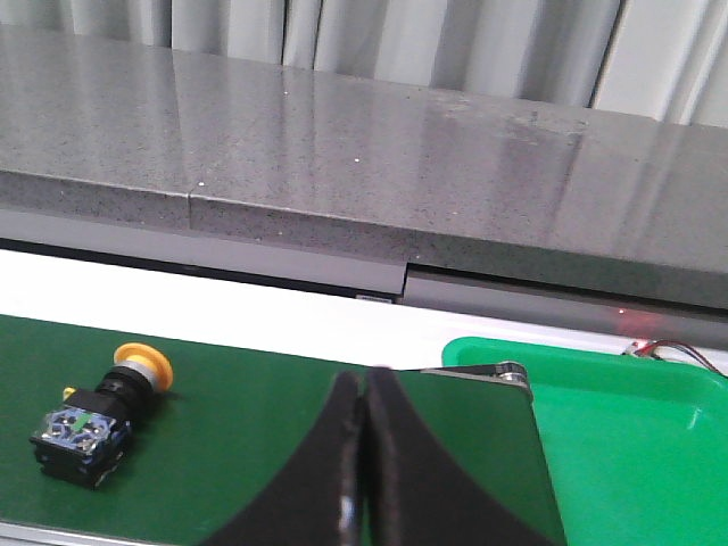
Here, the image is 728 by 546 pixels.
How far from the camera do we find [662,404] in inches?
19.53

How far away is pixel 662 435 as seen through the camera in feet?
1.52

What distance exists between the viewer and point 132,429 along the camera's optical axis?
32.1 centimetres

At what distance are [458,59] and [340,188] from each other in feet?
2.03

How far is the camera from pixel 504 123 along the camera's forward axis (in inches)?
36.04

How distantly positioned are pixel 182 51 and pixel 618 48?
79.7 centimetres

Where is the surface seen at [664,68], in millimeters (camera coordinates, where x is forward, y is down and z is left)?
(1009, -341, -544)

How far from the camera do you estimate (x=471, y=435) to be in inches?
13.83

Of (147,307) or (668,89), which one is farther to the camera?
(668,89)

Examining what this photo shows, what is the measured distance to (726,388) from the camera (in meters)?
0.48

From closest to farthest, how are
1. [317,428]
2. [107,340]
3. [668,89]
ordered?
[317,428]
[107,340]
[668,89]

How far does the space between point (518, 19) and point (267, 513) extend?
1.10m

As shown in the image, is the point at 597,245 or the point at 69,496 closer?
the point at 69,496

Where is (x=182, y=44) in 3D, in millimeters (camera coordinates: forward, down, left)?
(1091, -415, 343)

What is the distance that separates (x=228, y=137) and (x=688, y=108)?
0.84 meters

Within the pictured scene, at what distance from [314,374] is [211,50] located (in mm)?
920

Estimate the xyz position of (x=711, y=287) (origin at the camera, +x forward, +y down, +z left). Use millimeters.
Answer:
(538, 26, -335)

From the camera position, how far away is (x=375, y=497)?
0.08 m

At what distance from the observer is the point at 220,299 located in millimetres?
558

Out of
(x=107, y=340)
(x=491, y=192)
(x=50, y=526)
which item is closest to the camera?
(x=50, y=526)

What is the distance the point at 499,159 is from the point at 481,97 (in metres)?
0.36

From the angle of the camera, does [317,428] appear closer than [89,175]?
Yes

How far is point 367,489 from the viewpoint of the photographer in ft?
0.30
